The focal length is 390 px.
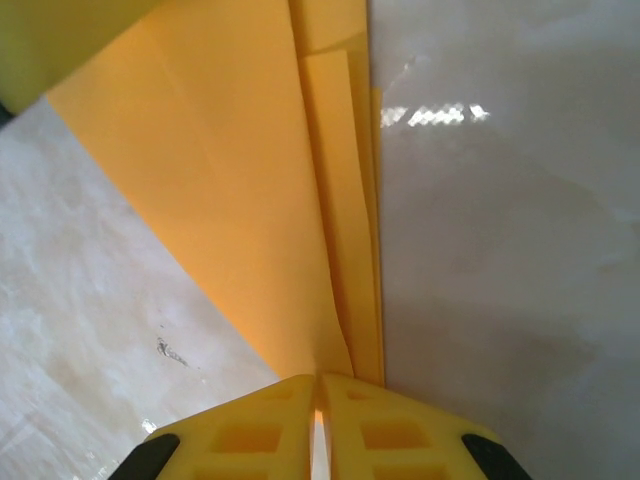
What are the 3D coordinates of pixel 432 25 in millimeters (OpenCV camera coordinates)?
(16, -32, 57)

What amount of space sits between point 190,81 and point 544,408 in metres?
0.091

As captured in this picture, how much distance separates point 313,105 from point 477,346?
0.052m

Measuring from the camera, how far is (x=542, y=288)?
0.204ft

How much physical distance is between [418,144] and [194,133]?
49 millimetres

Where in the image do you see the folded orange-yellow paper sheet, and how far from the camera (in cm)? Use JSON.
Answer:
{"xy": [251, 180], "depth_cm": 8.1}

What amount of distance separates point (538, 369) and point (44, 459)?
25.3 cm

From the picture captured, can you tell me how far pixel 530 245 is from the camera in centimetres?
6.1

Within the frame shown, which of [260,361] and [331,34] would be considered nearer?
[331,34]

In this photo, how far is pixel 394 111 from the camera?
0.210ft

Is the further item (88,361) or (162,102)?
(88,361)

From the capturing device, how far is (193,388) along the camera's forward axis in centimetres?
11.8

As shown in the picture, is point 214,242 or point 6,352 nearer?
point 214,242

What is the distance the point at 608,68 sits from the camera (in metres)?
0.050

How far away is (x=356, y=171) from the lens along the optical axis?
70 millimetres

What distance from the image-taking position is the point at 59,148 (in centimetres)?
11.1

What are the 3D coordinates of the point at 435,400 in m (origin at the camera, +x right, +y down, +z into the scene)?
(0.023, 0.031, 0.078)

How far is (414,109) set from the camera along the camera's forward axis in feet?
0.205
